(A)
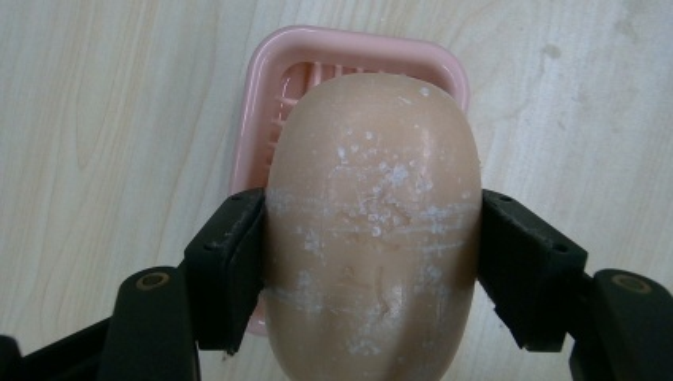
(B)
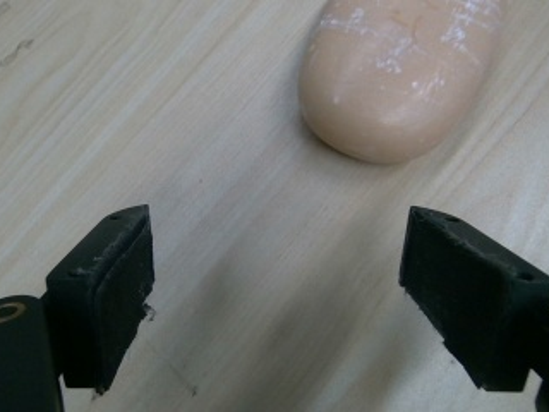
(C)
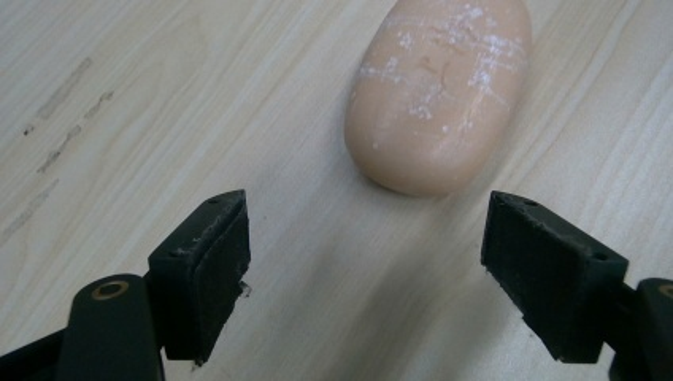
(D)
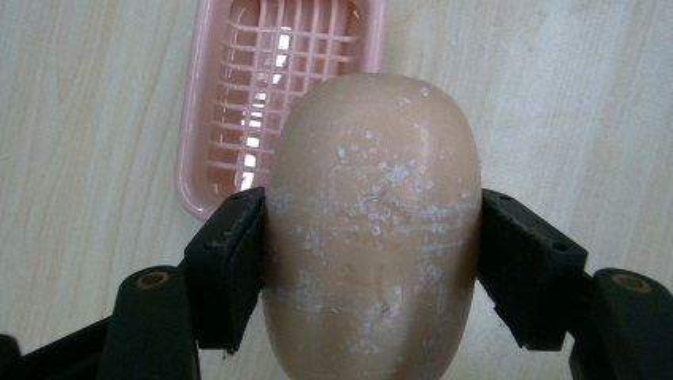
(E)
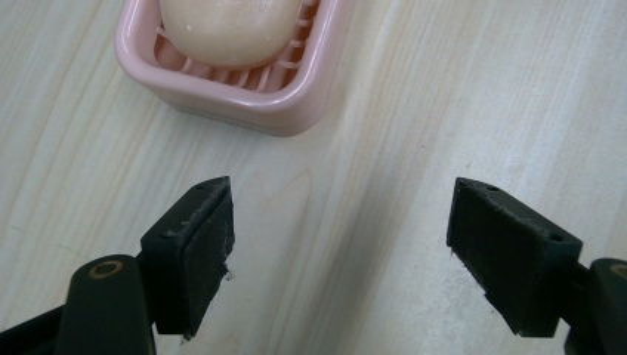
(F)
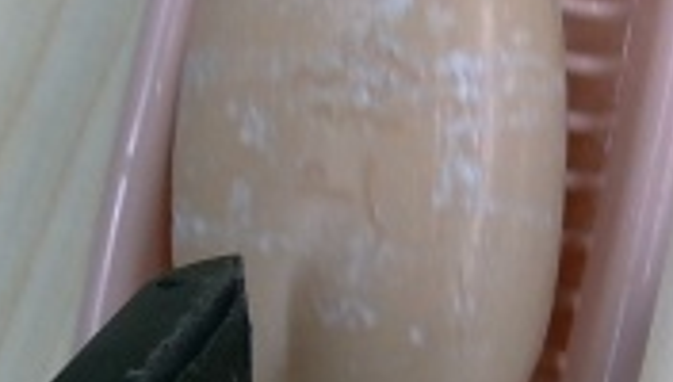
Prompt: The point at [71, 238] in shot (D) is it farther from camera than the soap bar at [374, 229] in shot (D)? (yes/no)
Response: yes

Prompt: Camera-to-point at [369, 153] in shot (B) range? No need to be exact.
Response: 0.12m

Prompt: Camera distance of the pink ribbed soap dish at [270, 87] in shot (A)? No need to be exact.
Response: 0.14m

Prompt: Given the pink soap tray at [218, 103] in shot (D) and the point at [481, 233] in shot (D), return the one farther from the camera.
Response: the pink soap tray at [218, 103] in shot (D)

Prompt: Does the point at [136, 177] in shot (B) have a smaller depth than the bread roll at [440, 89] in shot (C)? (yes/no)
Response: no

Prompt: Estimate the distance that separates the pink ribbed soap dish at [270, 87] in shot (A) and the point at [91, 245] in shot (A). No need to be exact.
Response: 0.13m

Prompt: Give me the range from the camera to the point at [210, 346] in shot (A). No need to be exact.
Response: 0.07m

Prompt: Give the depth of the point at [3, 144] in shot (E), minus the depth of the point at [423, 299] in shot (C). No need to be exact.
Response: 0.03m

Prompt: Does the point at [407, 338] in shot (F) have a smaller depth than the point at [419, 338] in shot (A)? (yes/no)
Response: no

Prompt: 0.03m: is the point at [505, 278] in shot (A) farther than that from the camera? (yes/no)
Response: yes

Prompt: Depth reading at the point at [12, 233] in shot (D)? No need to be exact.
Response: 0.20m

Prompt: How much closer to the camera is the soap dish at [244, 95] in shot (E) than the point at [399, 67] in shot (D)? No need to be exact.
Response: 0.06m

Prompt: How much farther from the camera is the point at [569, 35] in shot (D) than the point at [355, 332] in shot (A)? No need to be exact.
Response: 0.10m

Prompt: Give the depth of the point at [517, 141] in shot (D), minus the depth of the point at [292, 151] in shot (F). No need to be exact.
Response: 0.06m

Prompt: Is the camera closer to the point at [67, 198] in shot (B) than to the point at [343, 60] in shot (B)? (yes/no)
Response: no

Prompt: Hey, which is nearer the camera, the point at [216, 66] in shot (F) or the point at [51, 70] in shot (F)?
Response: the point at [216, 66] in shot (F)

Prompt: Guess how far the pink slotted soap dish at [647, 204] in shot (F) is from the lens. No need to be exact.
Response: 0.12m

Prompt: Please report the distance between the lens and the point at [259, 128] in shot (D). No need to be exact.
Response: 0.17m

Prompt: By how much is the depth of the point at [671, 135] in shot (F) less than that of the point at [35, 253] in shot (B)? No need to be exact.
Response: 0.02m

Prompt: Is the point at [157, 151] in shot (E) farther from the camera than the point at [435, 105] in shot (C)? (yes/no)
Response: yes

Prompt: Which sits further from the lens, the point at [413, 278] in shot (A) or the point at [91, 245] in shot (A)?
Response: the point at [91, 245] in shot (A)

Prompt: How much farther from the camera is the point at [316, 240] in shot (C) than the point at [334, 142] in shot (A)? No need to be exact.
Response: 0.06m

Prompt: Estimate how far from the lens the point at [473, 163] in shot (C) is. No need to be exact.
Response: 0.12m

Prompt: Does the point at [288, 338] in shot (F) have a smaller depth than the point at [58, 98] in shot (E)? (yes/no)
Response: yes

